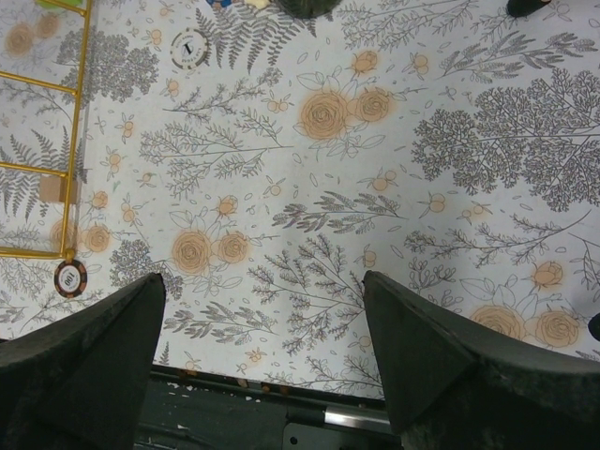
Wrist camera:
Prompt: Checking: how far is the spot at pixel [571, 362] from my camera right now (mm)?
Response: Approximately 73 mm.

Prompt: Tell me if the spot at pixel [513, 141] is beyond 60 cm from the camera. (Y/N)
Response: N.

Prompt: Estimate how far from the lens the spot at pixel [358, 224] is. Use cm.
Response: Approximately 34.4 cm.

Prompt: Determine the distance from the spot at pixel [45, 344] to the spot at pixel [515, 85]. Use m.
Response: Approximately 0.358 m.

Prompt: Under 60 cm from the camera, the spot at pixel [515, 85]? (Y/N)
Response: Y.

